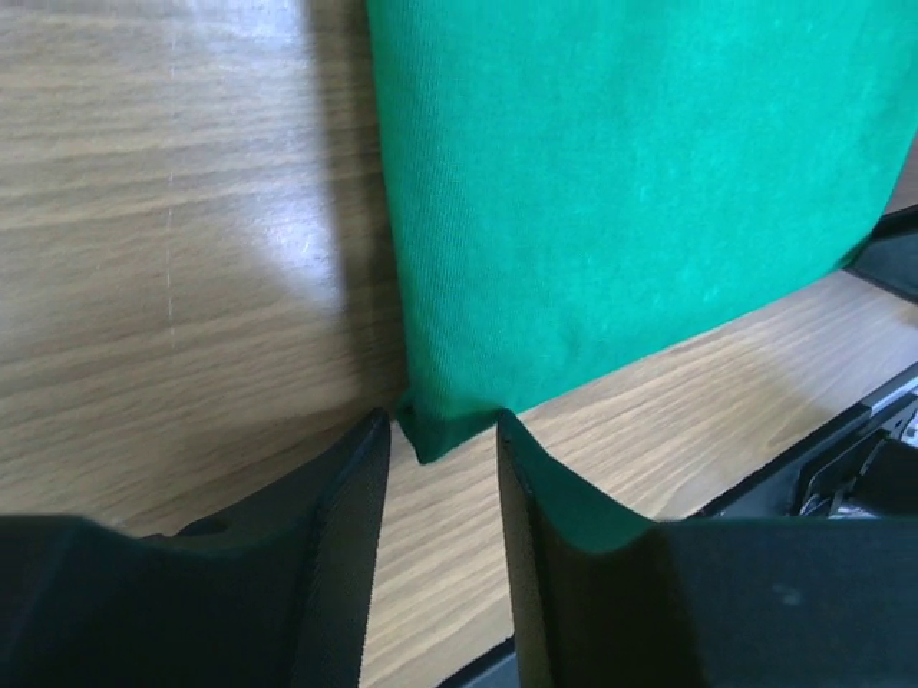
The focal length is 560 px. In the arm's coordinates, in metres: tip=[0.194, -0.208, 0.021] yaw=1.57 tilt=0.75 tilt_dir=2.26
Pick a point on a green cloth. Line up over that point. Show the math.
Green cloth: pixel (617, 187)
Spot straight below the gripper: (438, 421)
Error right in the picture ≈ 0.049 m
Error up in the picture ≈ 0.057 m
Picture right, in the arm's axes = (cos(yaw), sin(yaw)) = (cos(1.57), sin(1.57)) = (0.001, 1.000)
Picture up, in the arm's axes = (-sin(yaw), cos(yaw)) = (-1.000, 0.001)
Move = error right * picture right + error up * picture up = 0.049 * (0.001, 1.000) + 0.057 * (-1.000, 0.001) = (-0.057, 0.049) m
Goal = tip + move = (0.194, -0.208) + (-0.057, 0.049) = (0.137, -0.159) m
Distance to move = sqrt((-0.057)^2 + 0.049^2) = 0.075 m
Lined up before moving (within 0.02 m)? 0.075 >= 0.02, so no
